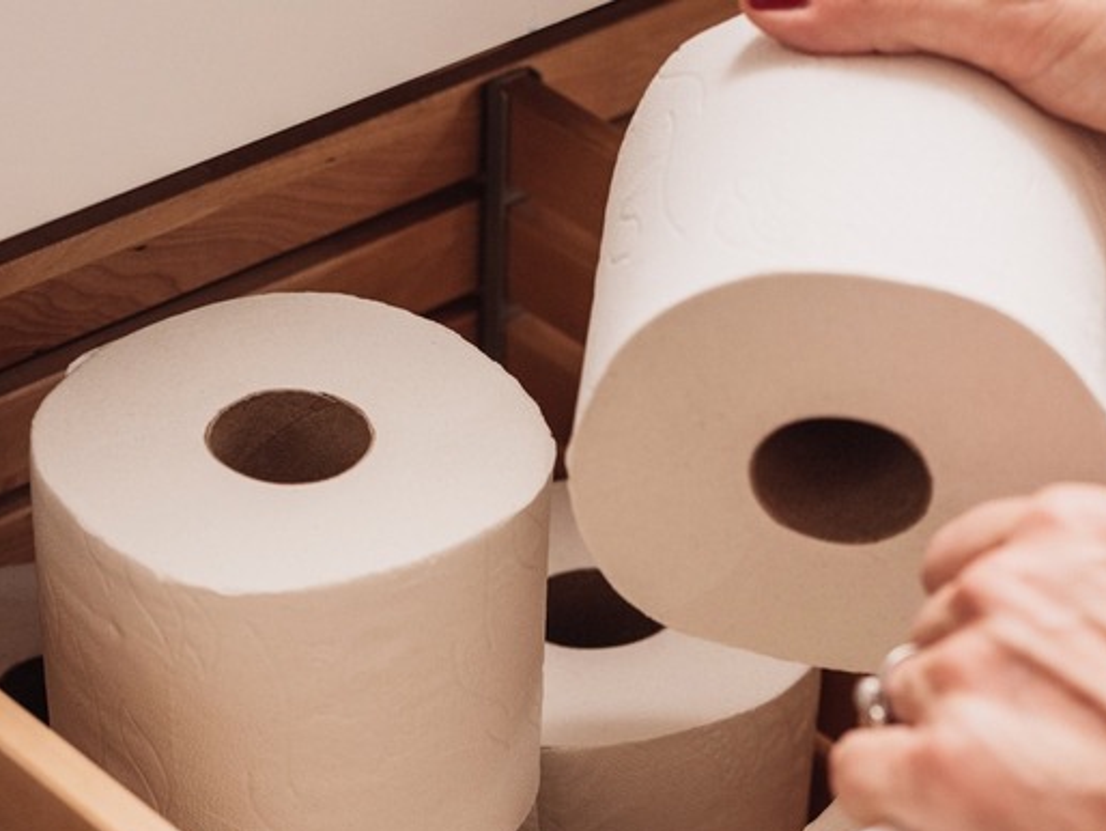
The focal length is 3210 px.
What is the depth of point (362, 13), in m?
0.764
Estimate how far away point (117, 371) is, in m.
0.736
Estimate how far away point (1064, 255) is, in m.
0.614
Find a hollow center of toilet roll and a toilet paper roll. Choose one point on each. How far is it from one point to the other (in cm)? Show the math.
Hollow center of toilet roll: pixel (840, 481), depth ≈ 66.7 cm
Toilet paper roll: pixel (838, 334), depth ≈ 60.7 cm
Gap in the image plane ≈ 2.8 cm
Depth gap = 66.7 − 60.7 = 6.0 cm
Distance = √(gap in the image plane² + depth gap²) = √(2.8² + 6.0²) = 6.6 cm
